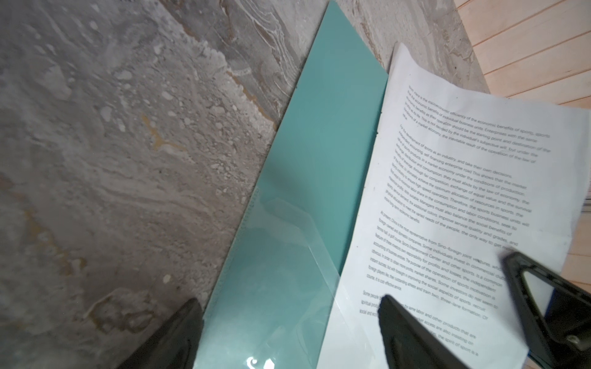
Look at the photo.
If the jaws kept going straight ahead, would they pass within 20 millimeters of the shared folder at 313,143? No
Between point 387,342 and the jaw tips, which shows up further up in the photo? The jaw tips
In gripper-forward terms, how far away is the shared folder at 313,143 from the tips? Approx. 76 millimeters
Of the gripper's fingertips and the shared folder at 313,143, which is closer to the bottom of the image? The gripper's fingertips
